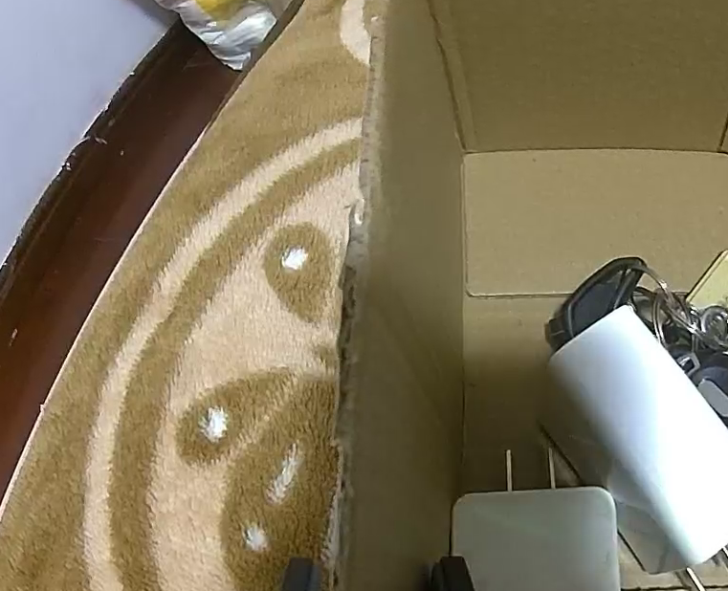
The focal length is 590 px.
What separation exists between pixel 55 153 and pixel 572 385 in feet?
3.45

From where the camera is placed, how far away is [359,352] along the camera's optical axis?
8.5cm

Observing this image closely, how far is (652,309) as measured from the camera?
0.541 feet

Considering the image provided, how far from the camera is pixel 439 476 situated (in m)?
0.13

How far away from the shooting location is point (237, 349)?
0.23m

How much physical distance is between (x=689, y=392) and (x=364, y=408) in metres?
0.09

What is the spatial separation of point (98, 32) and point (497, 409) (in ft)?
3.56

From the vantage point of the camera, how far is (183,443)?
8.68 inches

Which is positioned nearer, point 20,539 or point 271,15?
point 20,539

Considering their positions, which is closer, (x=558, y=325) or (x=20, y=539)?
(x=558, y=325)

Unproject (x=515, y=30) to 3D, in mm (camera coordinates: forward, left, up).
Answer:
(178, -48, 90)

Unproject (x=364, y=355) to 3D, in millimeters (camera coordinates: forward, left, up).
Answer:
(87, 0, -9)

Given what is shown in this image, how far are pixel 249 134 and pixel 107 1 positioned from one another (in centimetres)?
89.8

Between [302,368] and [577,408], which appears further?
[302,368]

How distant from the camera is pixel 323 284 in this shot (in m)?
0.24

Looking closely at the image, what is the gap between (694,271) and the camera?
0.19 metres

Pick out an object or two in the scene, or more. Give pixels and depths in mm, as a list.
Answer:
- white plug adapter [654, 437]: 120 mm
- flat white charger [544, 580]: 131 mm

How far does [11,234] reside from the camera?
89.8 cm
